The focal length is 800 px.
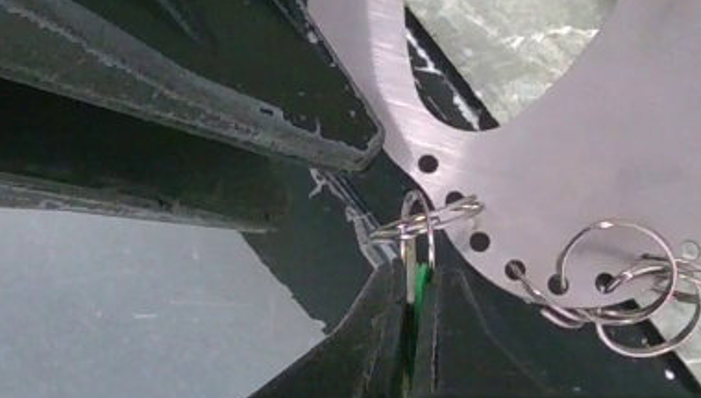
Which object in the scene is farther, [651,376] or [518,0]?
[651,376]

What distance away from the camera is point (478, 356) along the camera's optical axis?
9.5 cm

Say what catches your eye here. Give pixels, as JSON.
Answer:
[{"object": "keyring", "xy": [439, 217]}]

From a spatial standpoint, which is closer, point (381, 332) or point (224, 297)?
point (381, 332)

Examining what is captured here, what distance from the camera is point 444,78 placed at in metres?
0.280

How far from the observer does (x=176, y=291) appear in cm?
37.4

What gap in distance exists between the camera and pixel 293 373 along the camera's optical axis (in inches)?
3.77

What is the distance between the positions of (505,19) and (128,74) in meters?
0.181

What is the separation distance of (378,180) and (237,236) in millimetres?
74

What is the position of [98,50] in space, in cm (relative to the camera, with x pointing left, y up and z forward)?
(3.0, 1.8, 10.2)

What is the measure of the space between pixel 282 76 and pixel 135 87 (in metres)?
0.026

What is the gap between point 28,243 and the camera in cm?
40.4

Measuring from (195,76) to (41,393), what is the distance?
1.255 feet

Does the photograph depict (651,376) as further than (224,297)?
No

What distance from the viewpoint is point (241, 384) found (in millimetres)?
381

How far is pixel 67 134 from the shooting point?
0.419 feet

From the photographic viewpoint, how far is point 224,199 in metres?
0.145

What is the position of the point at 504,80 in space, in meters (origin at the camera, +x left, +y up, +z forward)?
(-0.053, 0.041, 0.271)
